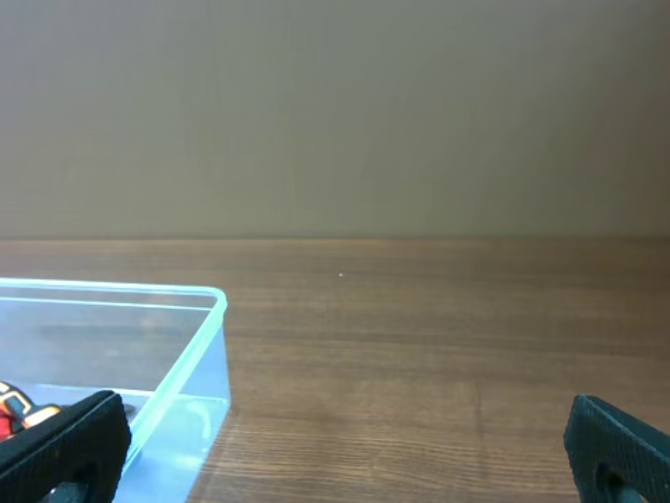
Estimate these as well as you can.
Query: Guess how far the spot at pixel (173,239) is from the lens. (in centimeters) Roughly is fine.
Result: 66 centimeters.
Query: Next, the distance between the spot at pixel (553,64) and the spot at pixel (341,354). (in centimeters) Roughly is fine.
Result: 41 centimeters.
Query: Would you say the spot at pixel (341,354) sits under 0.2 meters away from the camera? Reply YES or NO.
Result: NO.
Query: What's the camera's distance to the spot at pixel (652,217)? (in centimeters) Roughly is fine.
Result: 57 centimeters.
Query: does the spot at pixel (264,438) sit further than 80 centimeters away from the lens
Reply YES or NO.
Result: NO.
